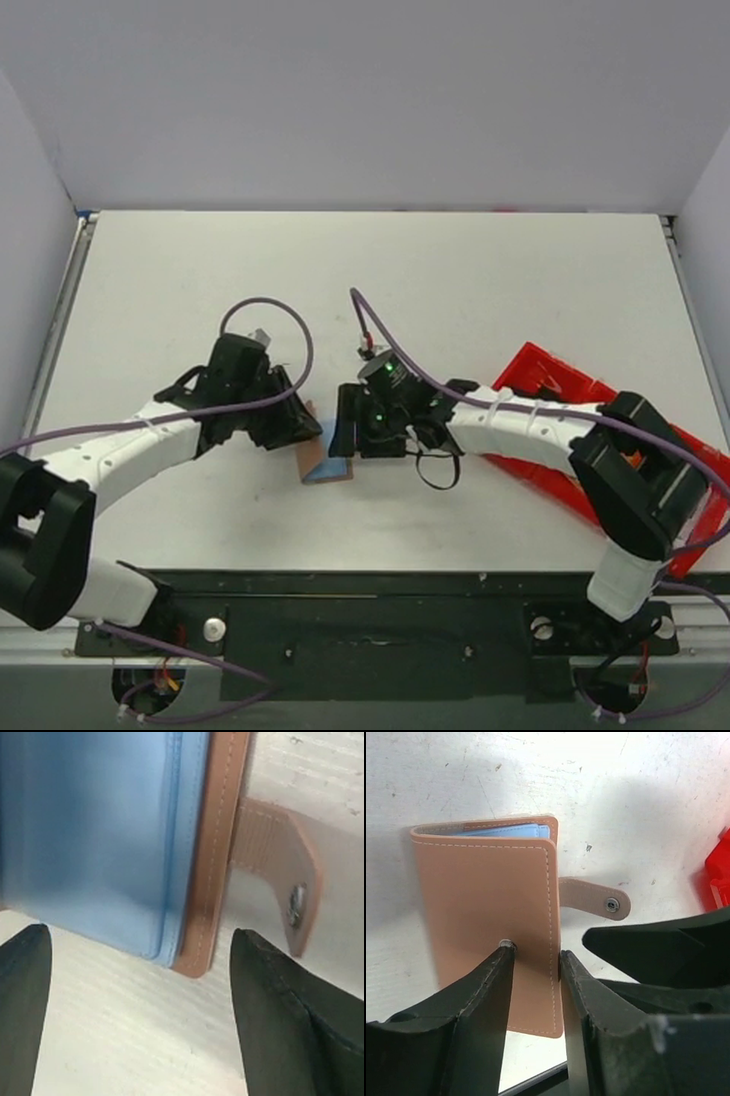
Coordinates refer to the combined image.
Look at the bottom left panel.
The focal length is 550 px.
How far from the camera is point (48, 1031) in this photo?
0.23 meters

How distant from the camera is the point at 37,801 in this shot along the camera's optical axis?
0.15m

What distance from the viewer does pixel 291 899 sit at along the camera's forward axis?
15.4 cm

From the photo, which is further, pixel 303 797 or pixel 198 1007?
pixel 198 1007

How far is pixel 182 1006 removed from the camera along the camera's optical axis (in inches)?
7.71

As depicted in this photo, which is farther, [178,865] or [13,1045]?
[178,865]

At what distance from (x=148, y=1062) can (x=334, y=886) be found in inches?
4.12

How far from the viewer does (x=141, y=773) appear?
14.5 cm

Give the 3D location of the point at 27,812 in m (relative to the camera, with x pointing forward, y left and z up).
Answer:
(0.157, 0.045, 0.030)

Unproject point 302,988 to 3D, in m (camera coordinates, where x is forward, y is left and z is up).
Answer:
(0.100, -0.021, -0.013)

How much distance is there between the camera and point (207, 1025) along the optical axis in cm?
19.5

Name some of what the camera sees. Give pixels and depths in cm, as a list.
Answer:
- light blue inner panels (87, 772): 14.8 cm

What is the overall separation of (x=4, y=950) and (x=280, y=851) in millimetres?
78

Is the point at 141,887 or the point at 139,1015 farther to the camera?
the point at 139,1015

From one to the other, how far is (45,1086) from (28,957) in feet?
0.51

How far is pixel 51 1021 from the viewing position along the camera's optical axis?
23.1 cm

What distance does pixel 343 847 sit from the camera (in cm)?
14.7

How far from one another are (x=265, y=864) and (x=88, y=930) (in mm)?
60
